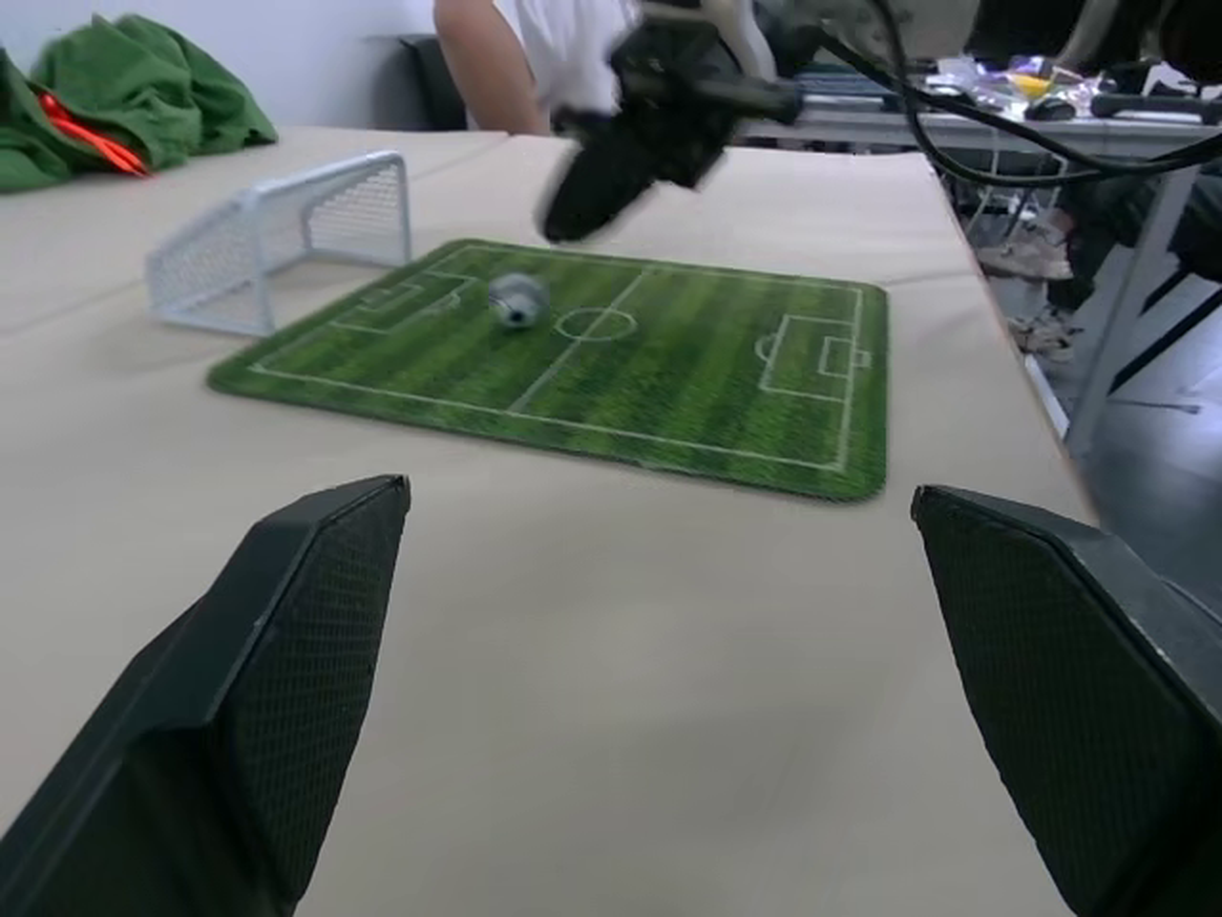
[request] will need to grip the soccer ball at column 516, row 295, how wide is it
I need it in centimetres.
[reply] 2.4cm
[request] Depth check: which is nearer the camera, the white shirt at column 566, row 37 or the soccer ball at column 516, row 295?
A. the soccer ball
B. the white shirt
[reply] A. the soccer ball
